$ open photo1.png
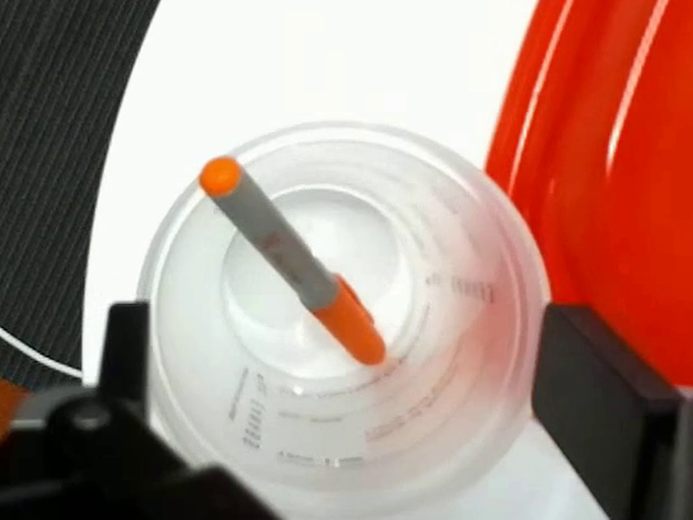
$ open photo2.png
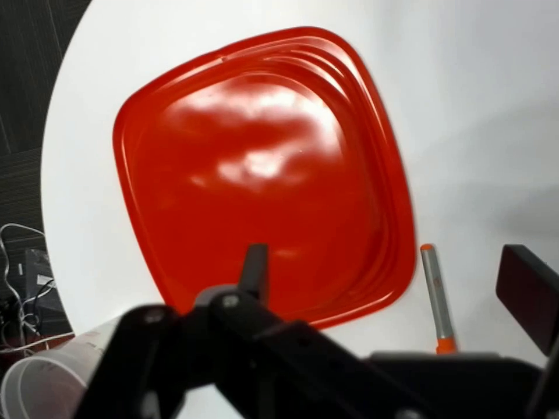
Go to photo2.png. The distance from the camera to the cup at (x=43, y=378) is 367 mm.
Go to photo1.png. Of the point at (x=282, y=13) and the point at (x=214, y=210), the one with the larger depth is the point at (x=282, y=13).
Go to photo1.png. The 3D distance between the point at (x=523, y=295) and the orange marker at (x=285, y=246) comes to 55 mm.
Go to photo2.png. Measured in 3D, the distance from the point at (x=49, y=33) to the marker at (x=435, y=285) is 1332 mm.
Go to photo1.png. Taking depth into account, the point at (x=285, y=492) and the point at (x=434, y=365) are 70 mm apart.
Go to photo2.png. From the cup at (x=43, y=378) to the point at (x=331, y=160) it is 298 mm.
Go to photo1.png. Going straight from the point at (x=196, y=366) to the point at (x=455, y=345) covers 72 mm.
